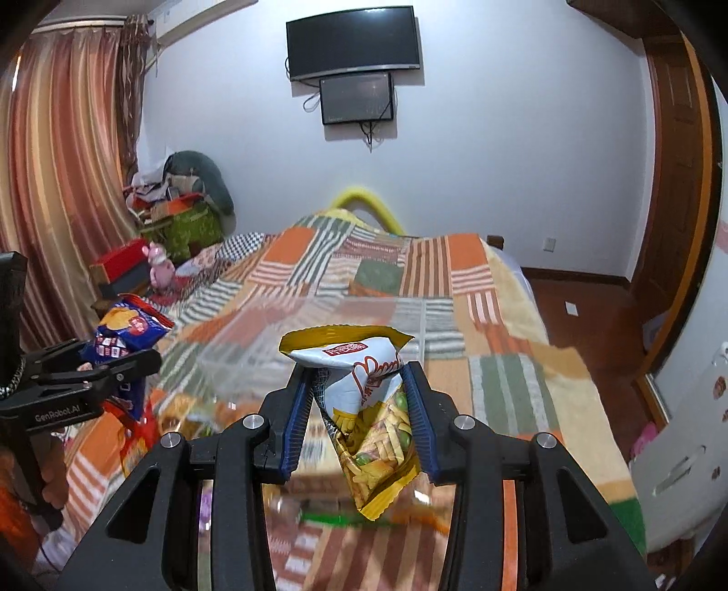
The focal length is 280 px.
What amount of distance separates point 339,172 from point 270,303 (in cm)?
118.2

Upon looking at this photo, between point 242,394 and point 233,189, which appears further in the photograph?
point 233,189

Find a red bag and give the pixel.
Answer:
(134, 450)

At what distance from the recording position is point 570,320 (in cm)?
123.9

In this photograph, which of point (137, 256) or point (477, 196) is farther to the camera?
point (477, 196)

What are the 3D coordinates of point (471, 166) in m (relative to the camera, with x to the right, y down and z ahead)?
(0.660, -0.774, 1.378)

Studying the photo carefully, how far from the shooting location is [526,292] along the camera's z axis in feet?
1.829

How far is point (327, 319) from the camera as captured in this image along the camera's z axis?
51.3 cm

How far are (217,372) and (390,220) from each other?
1.502 metres

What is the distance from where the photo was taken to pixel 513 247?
1.593 metres

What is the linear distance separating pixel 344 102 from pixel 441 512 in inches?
64.73

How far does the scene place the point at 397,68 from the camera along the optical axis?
1.107m

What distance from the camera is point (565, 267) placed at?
157.1 cm

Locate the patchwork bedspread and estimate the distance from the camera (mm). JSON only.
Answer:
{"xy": [423, 273], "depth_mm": 698}

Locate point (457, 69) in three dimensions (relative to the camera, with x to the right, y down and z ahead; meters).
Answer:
(0.558, -1.272, 1.071)

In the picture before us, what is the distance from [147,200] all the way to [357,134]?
1.416 m

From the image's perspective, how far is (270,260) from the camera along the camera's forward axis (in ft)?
2.599

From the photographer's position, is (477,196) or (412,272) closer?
(412,272)

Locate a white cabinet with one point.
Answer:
[683, 437]

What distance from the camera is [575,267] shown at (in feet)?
5.085

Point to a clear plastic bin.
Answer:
[254, 356]
